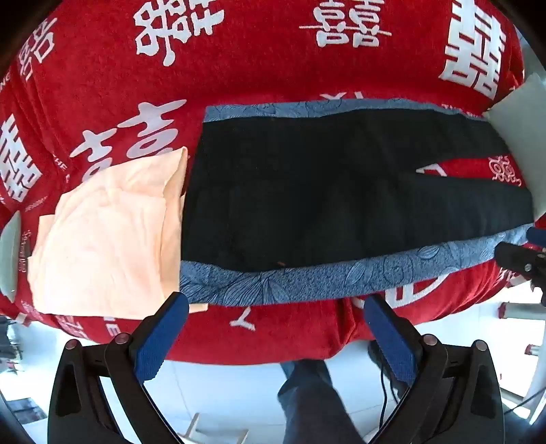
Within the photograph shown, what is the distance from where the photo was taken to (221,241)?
267 mm

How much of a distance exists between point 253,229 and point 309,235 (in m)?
0.073

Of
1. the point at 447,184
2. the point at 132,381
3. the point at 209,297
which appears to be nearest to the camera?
the point at 132,381

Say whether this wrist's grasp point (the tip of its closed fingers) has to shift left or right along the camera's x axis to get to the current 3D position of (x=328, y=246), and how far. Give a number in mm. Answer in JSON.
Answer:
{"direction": "right", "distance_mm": 69}

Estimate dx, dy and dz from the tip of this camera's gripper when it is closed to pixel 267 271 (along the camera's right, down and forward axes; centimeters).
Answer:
(-0.9, 1.3, 12.8)

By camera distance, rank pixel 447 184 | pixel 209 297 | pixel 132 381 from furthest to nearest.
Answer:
pixel 447 184, pixel 209 297, pixel 132 381

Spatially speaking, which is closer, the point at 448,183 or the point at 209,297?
the point at 209,297

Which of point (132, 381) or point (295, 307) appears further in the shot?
point (295, 307)

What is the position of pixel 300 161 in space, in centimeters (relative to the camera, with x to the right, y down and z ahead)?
(3.9, -11.1, 31.2)

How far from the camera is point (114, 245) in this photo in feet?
0.964

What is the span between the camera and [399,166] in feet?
0.960

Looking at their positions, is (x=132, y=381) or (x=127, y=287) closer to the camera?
(x=132, y=381)

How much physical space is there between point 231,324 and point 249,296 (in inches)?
2.84

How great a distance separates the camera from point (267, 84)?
1.202 feet

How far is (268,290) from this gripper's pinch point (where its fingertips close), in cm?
11.9

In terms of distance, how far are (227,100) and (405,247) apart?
44.0 centimetres

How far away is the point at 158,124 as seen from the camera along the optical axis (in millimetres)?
393

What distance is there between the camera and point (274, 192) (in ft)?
0.959

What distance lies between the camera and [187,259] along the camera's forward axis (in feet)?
0.819

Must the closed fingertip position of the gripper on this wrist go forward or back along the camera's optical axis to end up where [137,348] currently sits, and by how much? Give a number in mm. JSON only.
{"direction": "back", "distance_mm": 71}

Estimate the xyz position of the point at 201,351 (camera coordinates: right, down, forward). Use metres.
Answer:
(-0.118, 0.188, 0.283)

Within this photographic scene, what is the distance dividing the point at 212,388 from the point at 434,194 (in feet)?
3.313

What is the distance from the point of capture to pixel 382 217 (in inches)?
10.55

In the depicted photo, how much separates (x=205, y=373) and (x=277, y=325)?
2.335ft

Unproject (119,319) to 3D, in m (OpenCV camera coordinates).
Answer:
(-0.280, 0.155, 0.280)

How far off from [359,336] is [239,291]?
207mm

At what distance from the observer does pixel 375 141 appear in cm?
31.2
